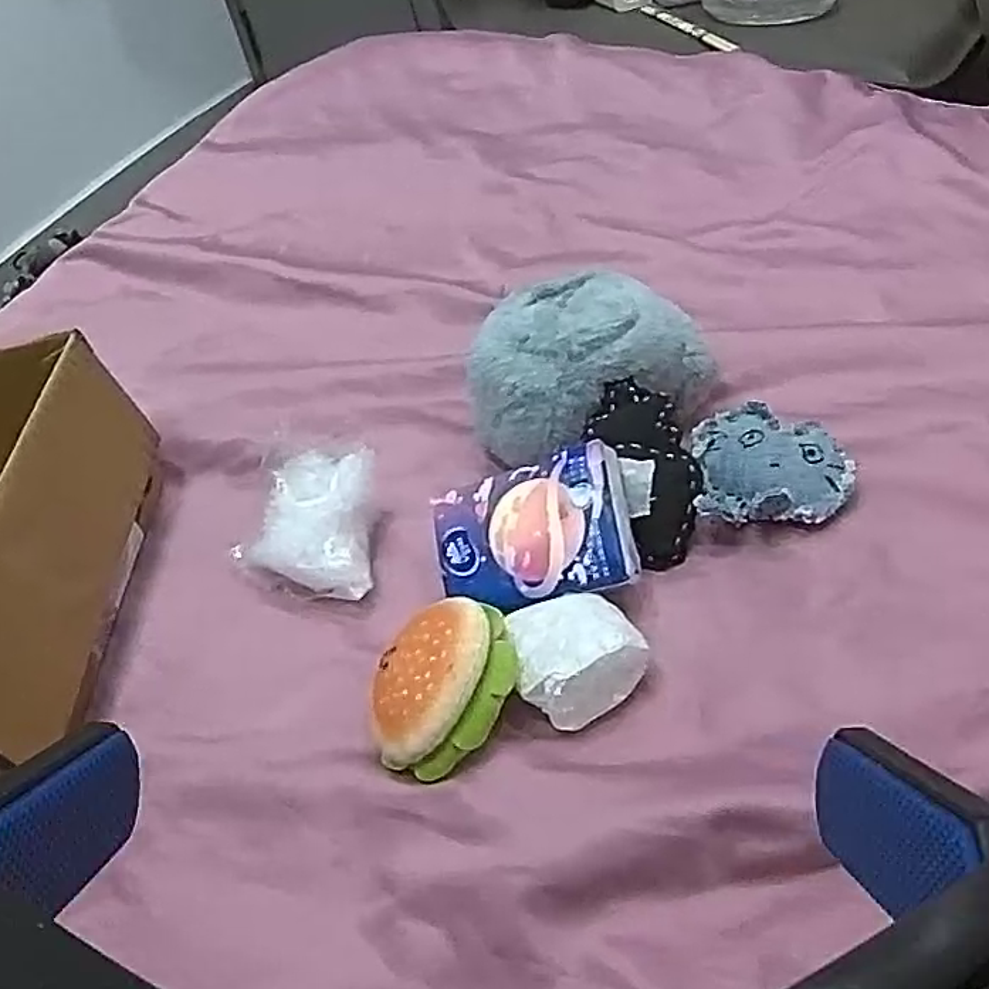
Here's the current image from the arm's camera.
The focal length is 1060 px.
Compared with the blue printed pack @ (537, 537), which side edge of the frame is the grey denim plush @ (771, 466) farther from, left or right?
left
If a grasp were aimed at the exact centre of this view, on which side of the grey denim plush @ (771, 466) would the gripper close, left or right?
left
